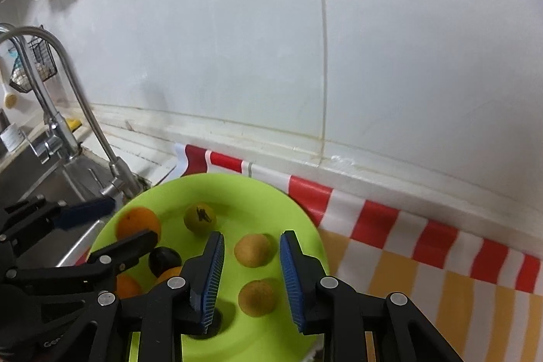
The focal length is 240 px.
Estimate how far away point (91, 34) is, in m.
0.266
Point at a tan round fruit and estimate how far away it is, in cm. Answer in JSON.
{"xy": [253, 249], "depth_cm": 17.7}
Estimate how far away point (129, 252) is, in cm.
12.6
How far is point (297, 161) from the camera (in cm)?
21.7
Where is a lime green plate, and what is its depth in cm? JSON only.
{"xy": [268, 351], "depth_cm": 12.5}
